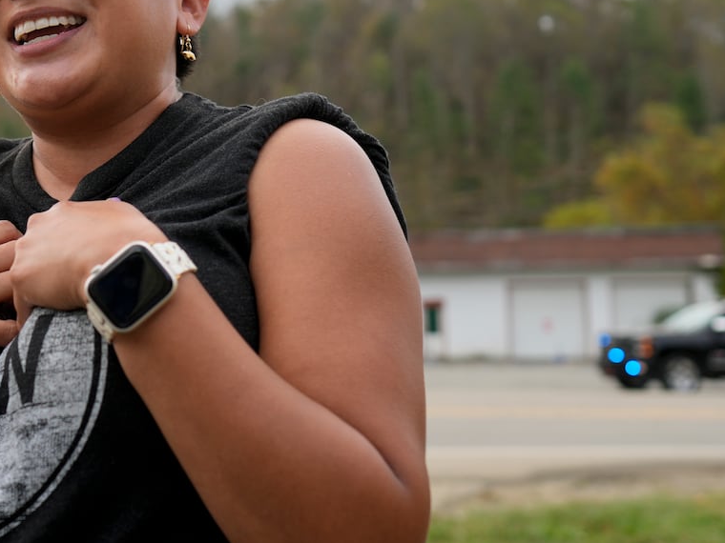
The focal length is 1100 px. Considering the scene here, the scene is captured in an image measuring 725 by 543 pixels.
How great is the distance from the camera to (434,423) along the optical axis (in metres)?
14.2

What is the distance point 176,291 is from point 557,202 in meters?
78.5

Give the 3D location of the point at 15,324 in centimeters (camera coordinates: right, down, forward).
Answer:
(-43, 7, 134)

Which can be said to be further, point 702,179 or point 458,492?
point 702,179

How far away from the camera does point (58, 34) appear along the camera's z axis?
1434 millimetres

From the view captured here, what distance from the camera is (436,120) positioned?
258 ft

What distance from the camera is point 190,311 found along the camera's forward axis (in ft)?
3.76

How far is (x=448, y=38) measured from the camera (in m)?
79.1

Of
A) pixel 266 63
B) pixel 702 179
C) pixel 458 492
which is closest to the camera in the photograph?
pixel 458 492

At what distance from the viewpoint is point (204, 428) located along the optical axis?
112 cm

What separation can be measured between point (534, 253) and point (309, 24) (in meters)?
15.7

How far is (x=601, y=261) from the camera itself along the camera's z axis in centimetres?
3698

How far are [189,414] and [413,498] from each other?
0.25 meters

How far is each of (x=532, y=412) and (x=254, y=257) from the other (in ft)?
48.5

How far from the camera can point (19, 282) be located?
4.24 ft

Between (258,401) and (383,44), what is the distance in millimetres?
62345

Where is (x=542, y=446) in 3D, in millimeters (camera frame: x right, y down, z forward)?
(1925, 1893, 12251)

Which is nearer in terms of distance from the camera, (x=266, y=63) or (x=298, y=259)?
(x=298, y=259)

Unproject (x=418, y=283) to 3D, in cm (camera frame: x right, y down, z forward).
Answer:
(6, 1, 128)

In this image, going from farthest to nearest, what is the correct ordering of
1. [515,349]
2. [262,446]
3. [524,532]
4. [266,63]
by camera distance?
1. [515,349]
2. [266,63]
3. [524,532]
4. [262,446]

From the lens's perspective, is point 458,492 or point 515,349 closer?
point 458,492

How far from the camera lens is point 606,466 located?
1097 centimetres

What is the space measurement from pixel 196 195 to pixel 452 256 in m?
36.8
